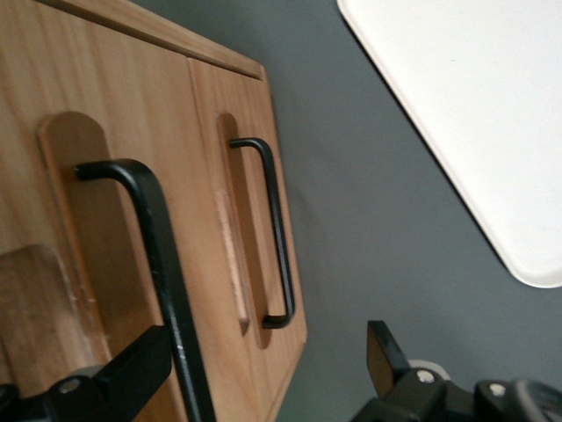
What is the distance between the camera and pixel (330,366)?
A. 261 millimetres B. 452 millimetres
B
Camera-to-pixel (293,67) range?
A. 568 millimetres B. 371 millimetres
B
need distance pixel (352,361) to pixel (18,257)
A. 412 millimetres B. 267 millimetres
A
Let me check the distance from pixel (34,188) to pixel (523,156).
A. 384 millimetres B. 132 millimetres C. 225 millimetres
A
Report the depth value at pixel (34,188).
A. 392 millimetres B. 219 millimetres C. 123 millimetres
C
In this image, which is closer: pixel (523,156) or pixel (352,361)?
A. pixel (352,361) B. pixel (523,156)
B
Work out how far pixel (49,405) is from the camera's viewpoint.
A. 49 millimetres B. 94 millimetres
B
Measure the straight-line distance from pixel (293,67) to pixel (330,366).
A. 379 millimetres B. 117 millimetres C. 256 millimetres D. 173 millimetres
A
